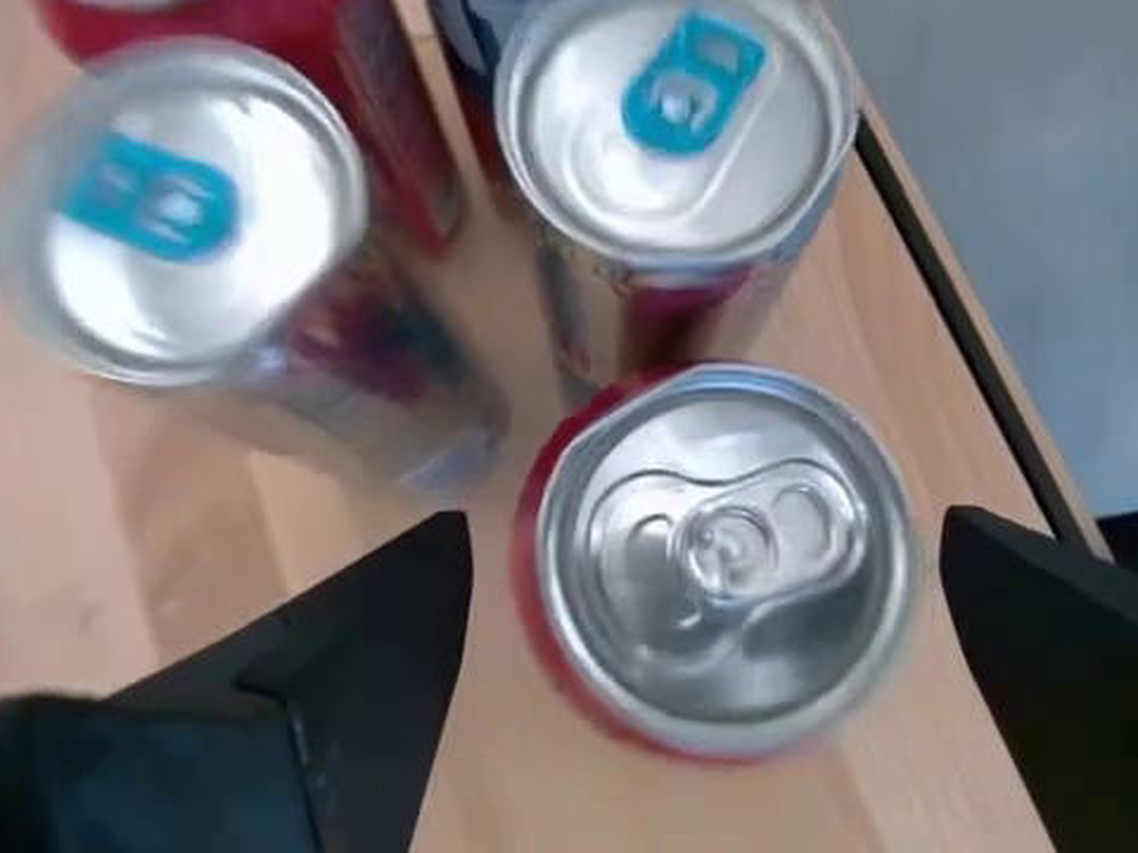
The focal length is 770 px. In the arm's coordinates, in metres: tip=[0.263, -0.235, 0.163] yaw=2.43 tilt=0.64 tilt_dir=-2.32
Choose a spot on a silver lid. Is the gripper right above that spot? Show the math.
Silver lid: pixel (178, 212)
Spot straight below the gripper: (646, 607)
Gap right in the picture ≈ -0.072 m
Gap up in the picture ≈ 0.044 m
Picture right, in the arm's axes = (cos(yaw), sin(yaw)) = (cos(2.43), sin(2.43)) = (-0.757, 0.653)
Picture up, in the arm's axes = (-sin(yaw), cos(yaw)) = (-0.653, -0.757)
Move = gap right × picture right + gap up × picture up = -0.072 × (-0.757, 0.653) + 0.044 × (-0.653, -0.757) = (0.026, -0.080) m
New position = tip + move = (0.263, -0.235) + (0.026, -0.080) = (0.289, -0.315) m
Distance to move = √(0.026² + (-0.080)²) = 0.084 m
Lined up (within 0.02 m)? 0.084 ≥ 0.02, so no
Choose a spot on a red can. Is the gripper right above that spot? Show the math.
Red can: pixel (340, 36)
Spot straight below the gripper: (646, 607)
Gap right in the picture ≈ -0.067 m
Gap up in the picture ≈ 0.103 m
Picture right, in the arm's axes = (cos(yaw), sin(yaw)) = (cos(2.43), sin(2.43)) = (-0.757, 0.653)
Picture up, in the arm's axes = (-sin(yaw), cos(yaw)) = (-0.653, -0.757)
Move = gap right × picture right + gap up × picture up = -0.067 × (-0.757, 0.653) + 0.103 × (-0.653, -0.757) = (-0.017, -0.122) m
New position = tip + move = (0.263, -0.235) + (-0.017, -0.122) = (0.246, -0.357) m
Distance to move = √((-0.017)² + (-0.122)²) = 0.123 m
Lined up (within 0.02 m)? 0.123 ≥ 0.02, so no
